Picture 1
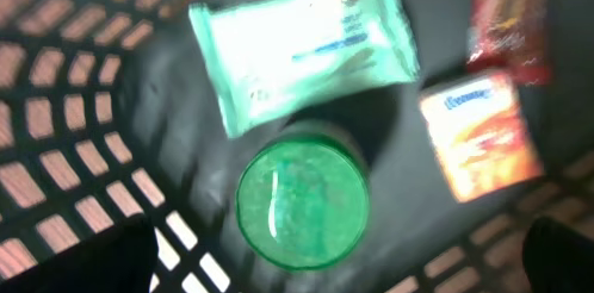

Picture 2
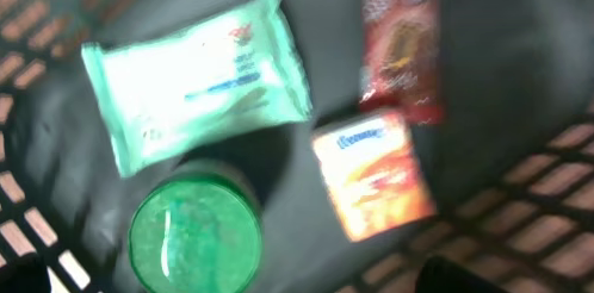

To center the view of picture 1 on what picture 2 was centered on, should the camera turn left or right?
right
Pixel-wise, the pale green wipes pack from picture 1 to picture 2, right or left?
left
